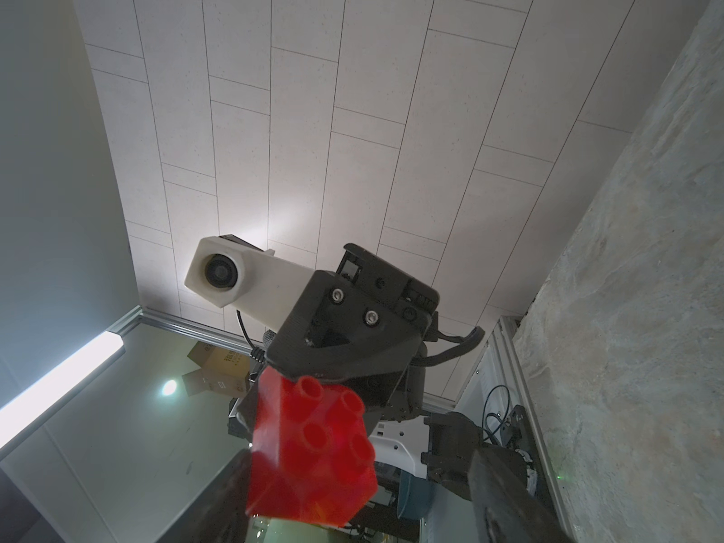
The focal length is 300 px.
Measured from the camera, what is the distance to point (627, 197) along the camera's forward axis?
38.2 centimetres

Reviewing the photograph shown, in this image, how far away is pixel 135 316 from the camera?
86.2 cm

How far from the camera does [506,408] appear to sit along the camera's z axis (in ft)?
1.700

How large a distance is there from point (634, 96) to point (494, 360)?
464 millimetres

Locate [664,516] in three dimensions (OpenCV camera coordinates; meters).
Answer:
(0.248, 0.187, 0.239)

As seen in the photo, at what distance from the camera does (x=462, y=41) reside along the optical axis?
476 millimetres

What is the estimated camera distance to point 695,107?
1.048ft

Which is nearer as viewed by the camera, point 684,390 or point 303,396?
point 303,396

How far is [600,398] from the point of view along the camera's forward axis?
1.102ft

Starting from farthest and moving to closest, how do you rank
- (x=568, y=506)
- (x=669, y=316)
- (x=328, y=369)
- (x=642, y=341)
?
(x=568, y=506) → (x=642, y=341) → (x=669, y=316) → (x=328, y=369)

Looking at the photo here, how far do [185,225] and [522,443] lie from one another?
80.1 centimetres

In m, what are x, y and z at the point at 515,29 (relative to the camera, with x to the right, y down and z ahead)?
(0.222, -0.327, 0.458)

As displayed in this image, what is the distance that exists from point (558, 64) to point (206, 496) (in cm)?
60.9

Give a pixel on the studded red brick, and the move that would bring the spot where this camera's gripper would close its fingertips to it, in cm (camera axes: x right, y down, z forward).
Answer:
[313,447], offset (-1.5, -0.7, -0.5)

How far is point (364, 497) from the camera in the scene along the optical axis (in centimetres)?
9.1

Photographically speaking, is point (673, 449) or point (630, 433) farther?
point (630, 433)

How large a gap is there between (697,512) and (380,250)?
52.8cm

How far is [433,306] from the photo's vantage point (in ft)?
0.636
